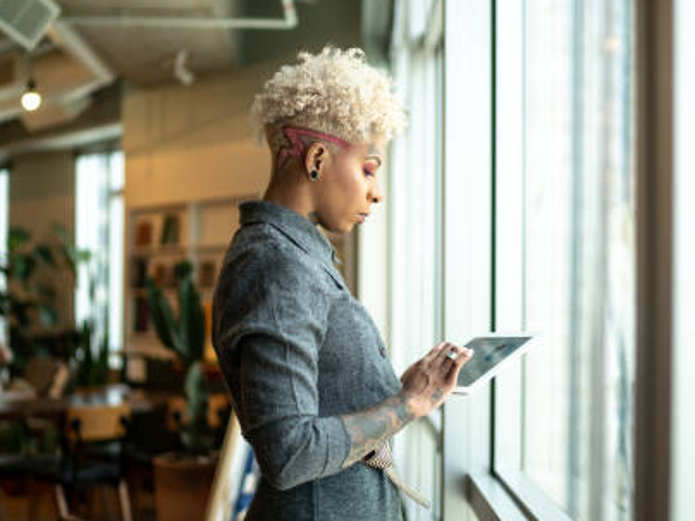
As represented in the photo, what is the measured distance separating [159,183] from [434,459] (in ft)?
18.0

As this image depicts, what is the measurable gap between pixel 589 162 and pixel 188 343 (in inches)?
158

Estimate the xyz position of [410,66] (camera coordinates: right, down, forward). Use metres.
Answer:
(0.33, -1.01, 4.32)

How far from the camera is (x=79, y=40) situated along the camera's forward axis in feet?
22.5

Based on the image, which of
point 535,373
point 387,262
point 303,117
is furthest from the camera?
point 387,262

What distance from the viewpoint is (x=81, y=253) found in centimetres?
1020

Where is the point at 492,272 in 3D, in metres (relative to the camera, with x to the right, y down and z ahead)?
(0.39, 0.03, 2.21)

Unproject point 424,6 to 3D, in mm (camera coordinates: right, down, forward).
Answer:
(347, -1152, 3756)

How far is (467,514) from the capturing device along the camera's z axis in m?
2.28

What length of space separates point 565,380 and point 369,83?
2.90 feet

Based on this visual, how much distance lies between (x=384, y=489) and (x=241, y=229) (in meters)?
0.49

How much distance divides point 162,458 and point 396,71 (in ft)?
8.71

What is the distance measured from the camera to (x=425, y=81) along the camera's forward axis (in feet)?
13.4

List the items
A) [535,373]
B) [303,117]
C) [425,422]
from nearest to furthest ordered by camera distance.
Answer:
[303,117] < [535,373] < [425,422]

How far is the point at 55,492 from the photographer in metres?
5.32

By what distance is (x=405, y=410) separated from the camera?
1284mm

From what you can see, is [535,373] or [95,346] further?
[95,346]

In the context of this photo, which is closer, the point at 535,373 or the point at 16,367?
the point at 535,373

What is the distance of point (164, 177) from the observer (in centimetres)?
810

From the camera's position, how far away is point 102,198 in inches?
458

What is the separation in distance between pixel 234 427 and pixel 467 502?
1.32 metres

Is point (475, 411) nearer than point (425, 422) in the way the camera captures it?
Yes

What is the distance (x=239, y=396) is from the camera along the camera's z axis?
1.31 metres
